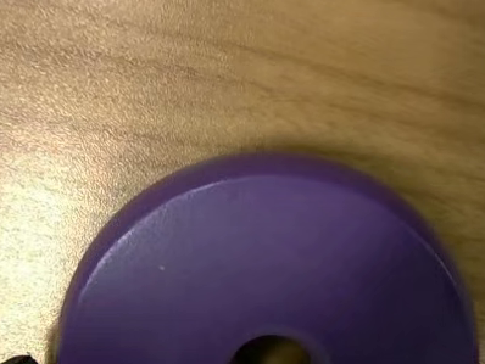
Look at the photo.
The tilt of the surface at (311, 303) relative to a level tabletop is 1°.
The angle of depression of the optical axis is 84°.
